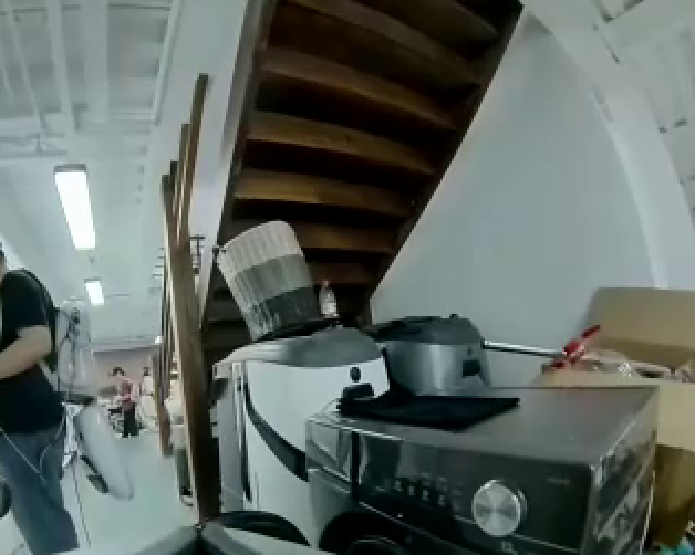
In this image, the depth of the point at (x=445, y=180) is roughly 210 centimetres.
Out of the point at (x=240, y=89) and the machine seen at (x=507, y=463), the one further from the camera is the point at (x=240, y=89).
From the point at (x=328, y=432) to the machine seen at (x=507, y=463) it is 38 centimetres.
